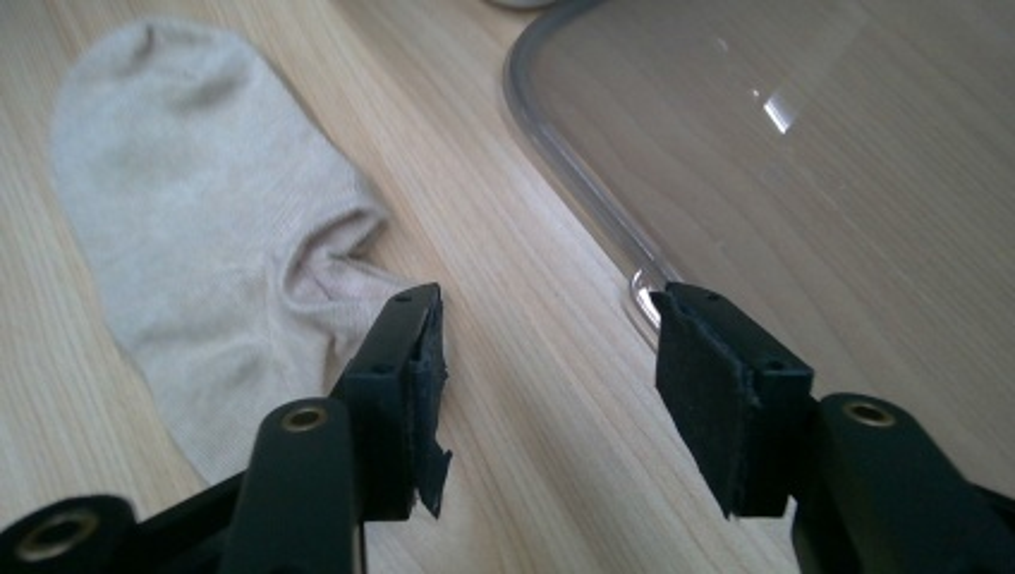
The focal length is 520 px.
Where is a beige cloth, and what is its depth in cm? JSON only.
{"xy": [223, 209], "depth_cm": 17.2}
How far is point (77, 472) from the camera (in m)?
0.148
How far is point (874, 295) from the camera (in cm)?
15.9
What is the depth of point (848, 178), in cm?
17.2
